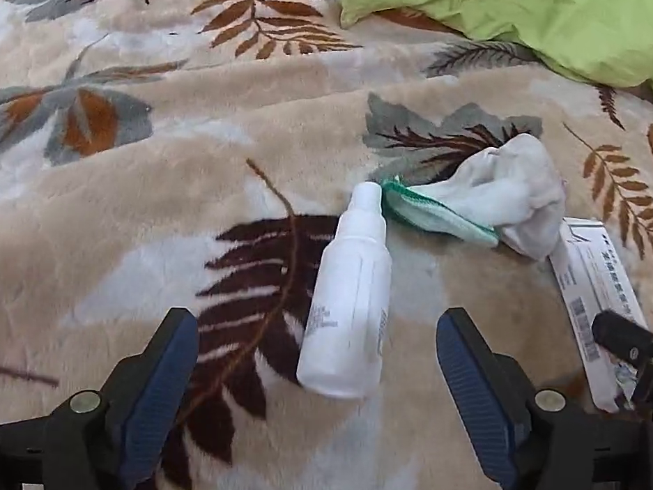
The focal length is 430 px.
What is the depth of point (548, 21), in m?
0.40
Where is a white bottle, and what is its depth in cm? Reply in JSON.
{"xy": [341, 347], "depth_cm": 14.2}
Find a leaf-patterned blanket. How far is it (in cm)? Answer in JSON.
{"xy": [63, 139], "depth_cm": 19.0}
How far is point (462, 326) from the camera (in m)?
0.10
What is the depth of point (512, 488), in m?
0.06
